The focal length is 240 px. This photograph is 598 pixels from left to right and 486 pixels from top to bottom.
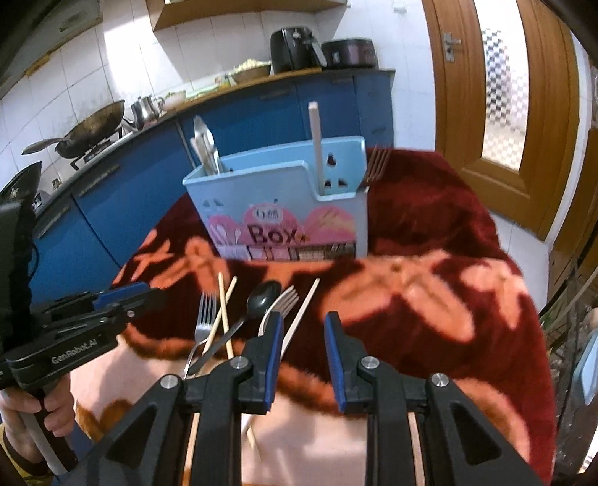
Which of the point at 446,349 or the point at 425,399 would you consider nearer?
the point at 425,399

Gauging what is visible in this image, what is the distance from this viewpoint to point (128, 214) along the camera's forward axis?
563mm

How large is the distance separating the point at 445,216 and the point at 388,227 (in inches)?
3.12

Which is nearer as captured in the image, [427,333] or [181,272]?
[427,333]

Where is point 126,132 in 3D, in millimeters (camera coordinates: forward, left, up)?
(789, 805, 535)

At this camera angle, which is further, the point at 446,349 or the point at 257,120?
the point at 257,120

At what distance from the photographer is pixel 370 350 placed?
160 millimetres

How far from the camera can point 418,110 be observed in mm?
1117

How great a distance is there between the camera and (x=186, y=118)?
1.882 feet

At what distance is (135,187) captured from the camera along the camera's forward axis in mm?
551

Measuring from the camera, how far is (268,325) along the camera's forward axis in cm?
10.1

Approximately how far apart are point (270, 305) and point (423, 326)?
13.2 cm

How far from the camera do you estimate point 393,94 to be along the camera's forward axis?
45.67 inches

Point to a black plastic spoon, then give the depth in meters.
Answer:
(263, 295), 0.206 meters

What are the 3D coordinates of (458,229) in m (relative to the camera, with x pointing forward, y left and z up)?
(0.240, -0.196, 0.020)

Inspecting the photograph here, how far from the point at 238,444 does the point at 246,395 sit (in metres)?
0.019

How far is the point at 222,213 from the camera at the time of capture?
23.8 centimetres

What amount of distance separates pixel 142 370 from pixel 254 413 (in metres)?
0.205
